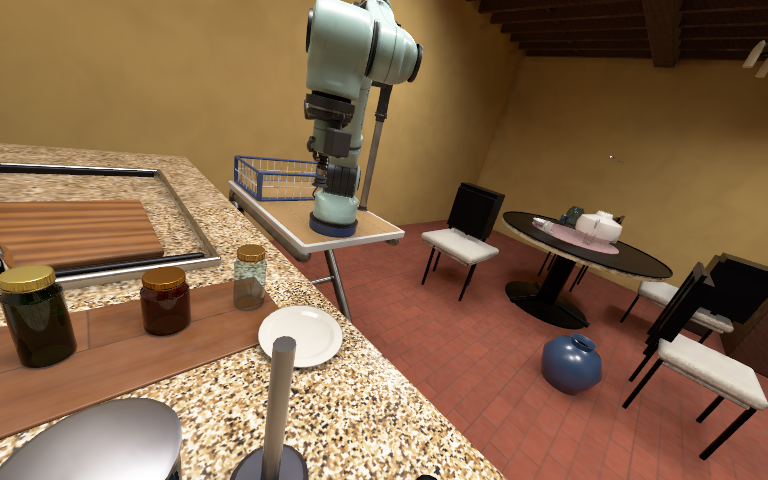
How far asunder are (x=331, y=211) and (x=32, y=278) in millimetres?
660

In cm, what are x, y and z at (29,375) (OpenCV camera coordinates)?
(-48.2, 18.4, 38.5)

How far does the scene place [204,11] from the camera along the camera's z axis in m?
1.886

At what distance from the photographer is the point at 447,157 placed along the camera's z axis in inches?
173.57

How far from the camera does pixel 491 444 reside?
1.444 metres

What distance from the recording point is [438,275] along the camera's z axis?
3.054m

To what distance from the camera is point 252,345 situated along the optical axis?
0.513 m

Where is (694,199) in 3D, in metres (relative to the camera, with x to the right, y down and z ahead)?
(3.774, -0.492, 3.446)

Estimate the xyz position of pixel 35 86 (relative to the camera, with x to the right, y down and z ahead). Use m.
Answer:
(-1.917, -0.844, 1.560)

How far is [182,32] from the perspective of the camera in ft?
6.095

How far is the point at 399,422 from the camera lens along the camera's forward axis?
1.462 feet

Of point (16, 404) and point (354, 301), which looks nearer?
point (16, 404)

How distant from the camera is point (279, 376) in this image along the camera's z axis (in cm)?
25.2

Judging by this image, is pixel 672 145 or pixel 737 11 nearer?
pixel 737 11

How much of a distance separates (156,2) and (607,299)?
4974 mm

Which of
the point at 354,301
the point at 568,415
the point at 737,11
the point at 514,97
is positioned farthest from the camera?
the point at 514,97

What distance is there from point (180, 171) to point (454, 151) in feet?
12.793

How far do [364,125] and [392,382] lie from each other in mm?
3028

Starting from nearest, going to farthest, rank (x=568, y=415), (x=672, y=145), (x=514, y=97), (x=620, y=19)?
(x=568, y=415) < (x=620, y=19) < (x=672, y=145) < (x=514, y=97)

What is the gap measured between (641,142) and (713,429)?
11.003 ft

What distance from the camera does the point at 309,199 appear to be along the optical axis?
1.265 metres

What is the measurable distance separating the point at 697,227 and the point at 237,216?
4.983m

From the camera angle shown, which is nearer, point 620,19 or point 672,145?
point 620,19
